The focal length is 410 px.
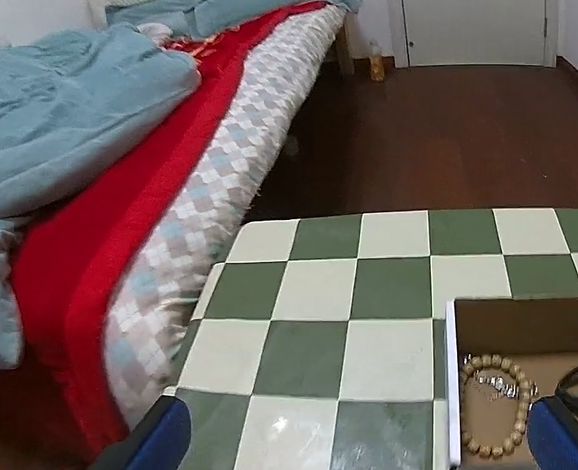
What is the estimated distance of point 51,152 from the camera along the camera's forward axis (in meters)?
0.597

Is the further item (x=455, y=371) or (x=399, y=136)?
(x=399, y=136)

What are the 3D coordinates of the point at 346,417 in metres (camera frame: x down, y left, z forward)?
(0.141, -0.042, 0.293)

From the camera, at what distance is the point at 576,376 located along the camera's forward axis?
254mm

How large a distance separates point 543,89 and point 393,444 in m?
2.049

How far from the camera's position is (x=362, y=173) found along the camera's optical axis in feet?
4.546

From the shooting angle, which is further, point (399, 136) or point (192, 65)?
point (399, 136)

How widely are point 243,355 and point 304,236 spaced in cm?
16.5

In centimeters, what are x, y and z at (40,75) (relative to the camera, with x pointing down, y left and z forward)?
(-43.4, 67.6, 88.7)

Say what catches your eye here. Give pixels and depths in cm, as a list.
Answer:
- bed (192, 172): 62.6 cm

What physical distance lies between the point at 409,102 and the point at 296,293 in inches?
63.48

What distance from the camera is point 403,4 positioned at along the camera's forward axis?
1.914 m

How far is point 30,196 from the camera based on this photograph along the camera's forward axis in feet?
1.791

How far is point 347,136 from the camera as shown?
161.8cm

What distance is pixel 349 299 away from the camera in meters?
0.386

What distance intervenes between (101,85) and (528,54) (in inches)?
86.59

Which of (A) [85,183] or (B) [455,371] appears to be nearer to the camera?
(B) [455,371]

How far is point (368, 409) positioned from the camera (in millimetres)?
294
